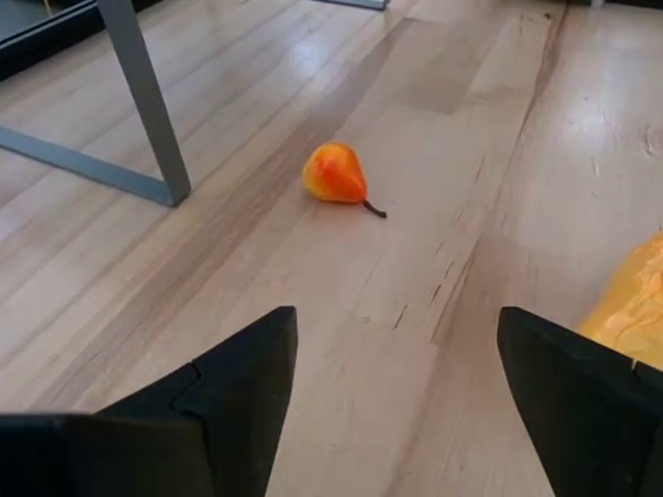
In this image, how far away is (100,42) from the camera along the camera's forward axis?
1.353 ft

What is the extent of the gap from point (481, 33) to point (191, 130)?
271 mm

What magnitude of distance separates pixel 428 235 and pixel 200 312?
119 mm

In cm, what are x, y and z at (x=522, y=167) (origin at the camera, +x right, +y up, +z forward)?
(11.7, 4.9, 26.7)

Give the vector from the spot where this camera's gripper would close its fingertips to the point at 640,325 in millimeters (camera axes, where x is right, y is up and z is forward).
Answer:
(85, -5, 32)

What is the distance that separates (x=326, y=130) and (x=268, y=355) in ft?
0.792

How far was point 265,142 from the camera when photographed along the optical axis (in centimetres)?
29.6

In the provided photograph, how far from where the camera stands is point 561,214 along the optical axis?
0.238m

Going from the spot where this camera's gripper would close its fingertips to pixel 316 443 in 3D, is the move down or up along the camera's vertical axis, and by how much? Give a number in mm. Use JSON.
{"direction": "down", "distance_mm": 52}

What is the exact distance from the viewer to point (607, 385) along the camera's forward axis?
64 millimetres

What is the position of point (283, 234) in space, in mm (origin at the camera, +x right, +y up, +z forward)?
(-25, 8, 239)

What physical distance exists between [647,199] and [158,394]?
10.82 inches

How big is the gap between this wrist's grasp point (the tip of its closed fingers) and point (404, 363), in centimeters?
8.3

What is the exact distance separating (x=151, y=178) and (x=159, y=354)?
12.3cm

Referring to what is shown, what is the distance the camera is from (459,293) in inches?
8.14

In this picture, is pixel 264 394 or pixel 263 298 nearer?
pixel 264 394

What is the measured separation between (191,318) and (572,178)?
0.740 ft

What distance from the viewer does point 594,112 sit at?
0.304m

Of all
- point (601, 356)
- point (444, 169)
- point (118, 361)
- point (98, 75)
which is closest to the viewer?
point (601, 356)

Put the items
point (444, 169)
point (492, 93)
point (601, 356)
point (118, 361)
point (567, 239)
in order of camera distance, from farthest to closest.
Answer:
point (492, 93) → point (444, 169) → point (567, 239) → point (118, 361) → point (601, 356)

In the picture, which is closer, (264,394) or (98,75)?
(264,394)

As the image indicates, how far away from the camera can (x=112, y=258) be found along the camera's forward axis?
23.4cm

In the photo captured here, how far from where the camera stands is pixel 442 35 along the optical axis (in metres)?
0.397

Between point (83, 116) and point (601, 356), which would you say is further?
point (83, 116)

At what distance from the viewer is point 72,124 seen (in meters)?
0.321

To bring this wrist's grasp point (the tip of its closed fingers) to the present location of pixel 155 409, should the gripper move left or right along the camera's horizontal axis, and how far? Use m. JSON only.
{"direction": "left", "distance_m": 0.041}

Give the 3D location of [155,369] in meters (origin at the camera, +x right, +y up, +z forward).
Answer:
(-0.073, -0.051, 0.191)
